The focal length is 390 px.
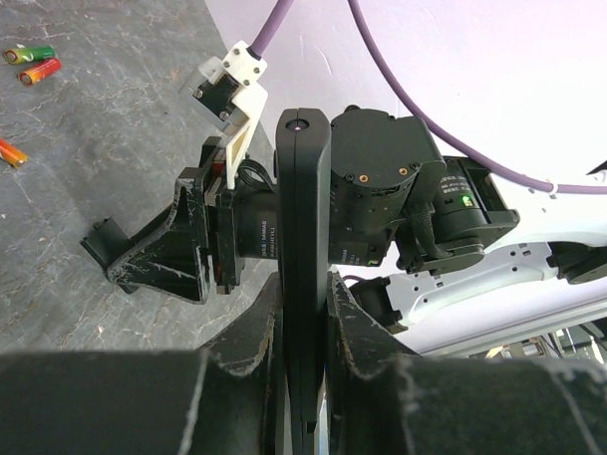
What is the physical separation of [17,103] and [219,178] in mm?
171

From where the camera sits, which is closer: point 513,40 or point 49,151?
point 49,151

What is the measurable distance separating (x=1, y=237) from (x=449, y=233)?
0.941 feet

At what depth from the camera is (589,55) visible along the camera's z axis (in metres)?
0.675

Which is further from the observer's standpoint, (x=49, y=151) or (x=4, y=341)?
(x=49, y=151)

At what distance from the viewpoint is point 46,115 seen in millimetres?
310

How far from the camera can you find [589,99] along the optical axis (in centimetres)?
69.1

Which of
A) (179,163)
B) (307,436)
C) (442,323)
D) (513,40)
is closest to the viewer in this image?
(307,436)

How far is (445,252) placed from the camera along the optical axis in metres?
0.265

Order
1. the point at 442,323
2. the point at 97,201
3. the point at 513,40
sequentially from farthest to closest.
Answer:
the point at 442,323, the point at 513,40, the point at 97,201

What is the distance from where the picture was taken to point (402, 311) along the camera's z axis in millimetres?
485

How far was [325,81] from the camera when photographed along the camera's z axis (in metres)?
0.783

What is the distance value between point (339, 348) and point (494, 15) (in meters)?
0.813

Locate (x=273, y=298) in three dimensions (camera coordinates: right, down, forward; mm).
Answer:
(-9, 21, 116)

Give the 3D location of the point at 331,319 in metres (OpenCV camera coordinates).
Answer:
(0.007, 0.024, 0.100)

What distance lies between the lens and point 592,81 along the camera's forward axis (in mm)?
683

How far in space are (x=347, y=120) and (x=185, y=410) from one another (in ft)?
0.655

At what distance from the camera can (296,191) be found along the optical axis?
0.087m

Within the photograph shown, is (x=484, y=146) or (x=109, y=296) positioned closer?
(x=109, y=296)

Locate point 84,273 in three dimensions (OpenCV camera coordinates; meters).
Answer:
(-0.160, 0.033, 0.286)

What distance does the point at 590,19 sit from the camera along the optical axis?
663 millimetres

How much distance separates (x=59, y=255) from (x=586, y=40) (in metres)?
0.852

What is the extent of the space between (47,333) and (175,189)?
0.397ft
